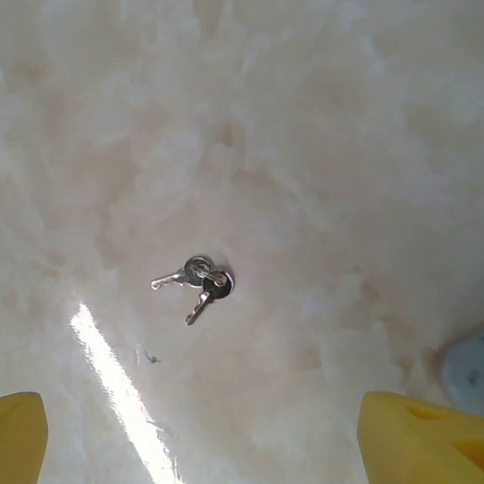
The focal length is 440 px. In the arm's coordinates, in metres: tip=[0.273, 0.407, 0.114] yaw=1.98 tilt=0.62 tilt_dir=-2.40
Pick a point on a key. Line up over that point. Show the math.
Key: pixel (213, 292)
Going straight down, the gripper lands at: (254, 359)
Gap right in the image ≈ -0.016 m
Gap up in the image ≈ 0.030 m
Image right, in the arm's axes = (cos(yaw), sin(yaw)) = (cos(1.98), sin(1.98)) = (-0.398, 0.917)
Image up, in the arm's axes = (-sin(yaw), cos(yaw)) = (-0.917, -0.398)
Move = gap right * image right + gap up * image up = -0.016 * (-0.398, 0.917) + 0.030 * (-0.917, -0.398) = (-0.021, -0.027) m
New position = tip + move = (0.273, 0.407) + (-0.021, -0.027) = (0.252, 0.380) m
Distance to move = sqrt((-0.021)^2 + (-0.027)^2) = 0.034 m
Lined up before the move (within 0.02 m)? 0.034 >= 0.02, so no
